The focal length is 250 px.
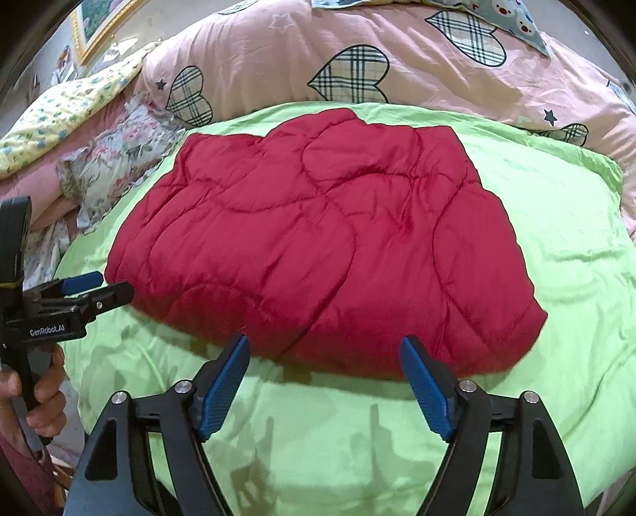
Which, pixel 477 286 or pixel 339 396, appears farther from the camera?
pixel 339 396

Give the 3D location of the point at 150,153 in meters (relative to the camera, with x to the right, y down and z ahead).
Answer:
(-0.498, -0.347, 0.519)

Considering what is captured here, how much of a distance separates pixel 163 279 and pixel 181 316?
0.128ft

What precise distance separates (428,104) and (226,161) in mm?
466

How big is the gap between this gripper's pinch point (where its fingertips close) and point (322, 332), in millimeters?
26

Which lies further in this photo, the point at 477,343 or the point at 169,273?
the point at 169,273

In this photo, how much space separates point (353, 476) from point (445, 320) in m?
0.138

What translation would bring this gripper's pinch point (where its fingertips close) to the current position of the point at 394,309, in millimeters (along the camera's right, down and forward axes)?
(44, -14, 15)

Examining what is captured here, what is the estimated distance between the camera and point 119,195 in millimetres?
508

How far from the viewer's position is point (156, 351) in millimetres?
229

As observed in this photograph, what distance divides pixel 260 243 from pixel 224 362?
4.33 inches

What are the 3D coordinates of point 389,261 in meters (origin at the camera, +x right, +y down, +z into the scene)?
(0.046, -0.007, 0.158)

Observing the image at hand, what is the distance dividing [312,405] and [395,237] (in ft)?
0.490

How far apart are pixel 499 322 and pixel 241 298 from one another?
176 mm

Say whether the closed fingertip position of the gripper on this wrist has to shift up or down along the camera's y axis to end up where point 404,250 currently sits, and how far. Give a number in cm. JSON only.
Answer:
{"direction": "up", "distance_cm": 5.1}

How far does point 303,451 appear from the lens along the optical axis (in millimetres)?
158

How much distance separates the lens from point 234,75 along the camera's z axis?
1.419 ft

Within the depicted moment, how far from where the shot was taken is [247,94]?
1.584 feet

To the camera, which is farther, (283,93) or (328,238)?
(283,93)

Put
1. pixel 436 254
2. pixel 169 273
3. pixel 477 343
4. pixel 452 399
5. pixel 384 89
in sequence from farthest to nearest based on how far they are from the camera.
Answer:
pixel 384 89, pixel 169 273, pixel 436 254, pixel 477 343, pixel 452 399

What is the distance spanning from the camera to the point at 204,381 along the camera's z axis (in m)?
0.076

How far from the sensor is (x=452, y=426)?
0.057 meters

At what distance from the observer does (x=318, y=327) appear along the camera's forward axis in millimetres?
155

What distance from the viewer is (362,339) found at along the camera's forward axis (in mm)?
149

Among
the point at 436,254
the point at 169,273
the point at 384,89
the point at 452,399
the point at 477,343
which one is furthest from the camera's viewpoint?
the point at 384,89

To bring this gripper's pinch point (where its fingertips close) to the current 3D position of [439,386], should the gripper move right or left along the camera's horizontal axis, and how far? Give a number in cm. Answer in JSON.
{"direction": "right", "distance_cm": 4.1}

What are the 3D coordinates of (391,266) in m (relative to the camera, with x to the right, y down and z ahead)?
(0.046, -0.004, 0.156)
